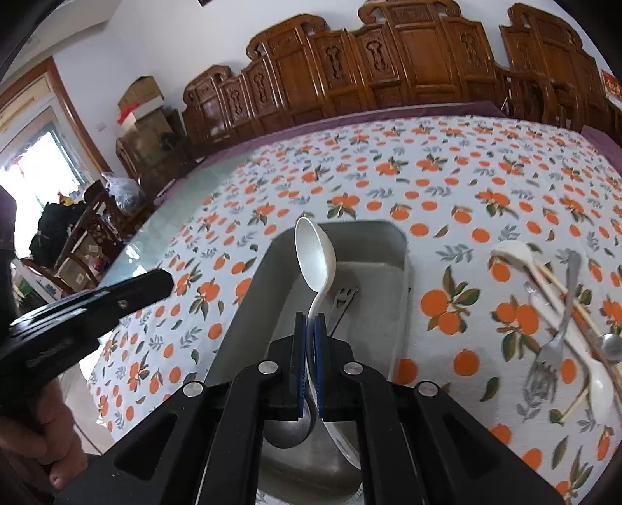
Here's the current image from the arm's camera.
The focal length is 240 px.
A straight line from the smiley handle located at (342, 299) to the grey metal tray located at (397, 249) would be seven centimetres long.
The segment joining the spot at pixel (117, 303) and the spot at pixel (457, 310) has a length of twenty-four centimetres.
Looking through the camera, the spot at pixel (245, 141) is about one hundred forty-five centimetres away.
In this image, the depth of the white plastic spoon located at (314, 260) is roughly seventeen centimetres.
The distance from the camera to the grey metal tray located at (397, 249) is twenty centimetres.
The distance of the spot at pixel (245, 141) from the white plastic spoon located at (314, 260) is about one hundred fifty-eight centimetres.
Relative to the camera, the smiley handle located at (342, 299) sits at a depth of twenty-two centimetres.
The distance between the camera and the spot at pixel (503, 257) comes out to eighteen centimetres.
